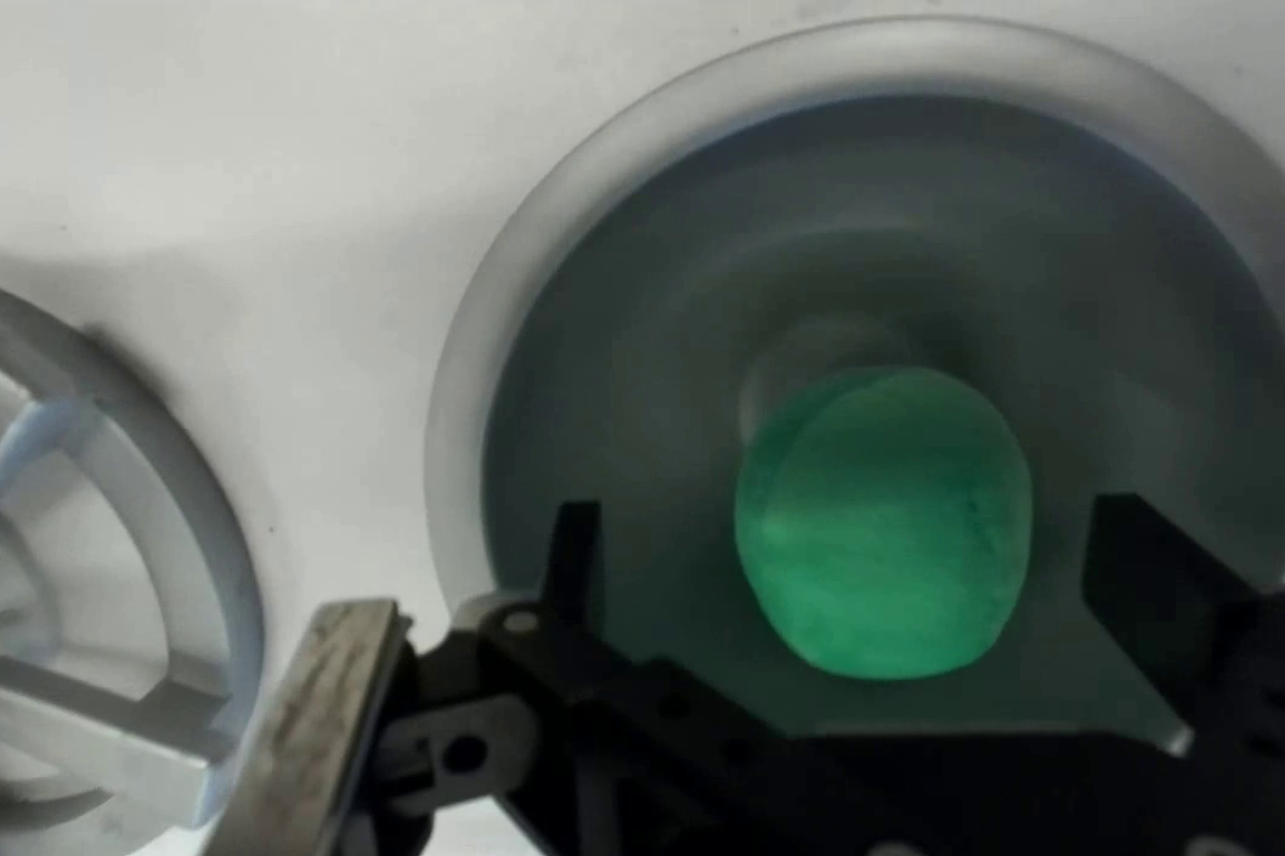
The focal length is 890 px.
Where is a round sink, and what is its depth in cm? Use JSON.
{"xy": [465, 401], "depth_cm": 16.2}
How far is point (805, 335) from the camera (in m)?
0.161
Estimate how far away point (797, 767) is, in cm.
8.1
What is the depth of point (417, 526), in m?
0.174
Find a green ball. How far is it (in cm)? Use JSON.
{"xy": [886, 528], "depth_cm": 14.5}
